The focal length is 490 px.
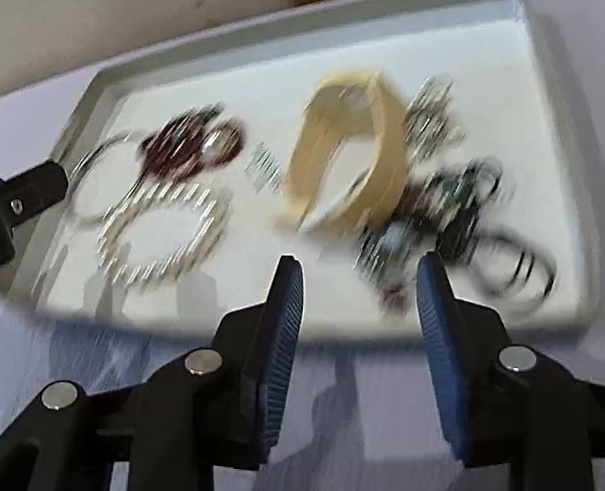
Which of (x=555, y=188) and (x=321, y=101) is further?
(x=321, y=101)

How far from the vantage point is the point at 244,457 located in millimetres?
74

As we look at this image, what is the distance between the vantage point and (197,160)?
0.268m

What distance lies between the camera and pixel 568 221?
0.166 meters

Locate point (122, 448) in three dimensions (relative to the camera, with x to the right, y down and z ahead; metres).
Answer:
(-0.032, 0.037, 0.076)

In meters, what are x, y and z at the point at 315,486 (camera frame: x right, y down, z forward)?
(0.002, 0.088, 0.160)

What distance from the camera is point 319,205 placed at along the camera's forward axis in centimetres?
22.0

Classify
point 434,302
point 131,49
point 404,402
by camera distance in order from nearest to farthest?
point 434,302
point 404,402
point 131,49

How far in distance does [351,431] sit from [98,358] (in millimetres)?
133

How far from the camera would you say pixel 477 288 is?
170mm

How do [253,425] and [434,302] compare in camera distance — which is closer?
[253,425]

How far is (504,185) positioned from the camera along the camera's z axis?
0.615ft

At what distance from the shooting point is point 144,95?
334 mm

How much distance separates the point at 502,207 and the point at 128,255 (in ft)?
0.615

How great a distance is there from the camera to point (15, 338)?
0.257 metres

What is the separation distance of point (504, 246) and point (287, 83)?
16.5 cm

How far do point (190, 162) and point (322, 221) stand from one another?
0.120 m

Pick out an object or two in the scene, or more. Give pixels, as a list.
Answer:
- cream bangle (352, 148)
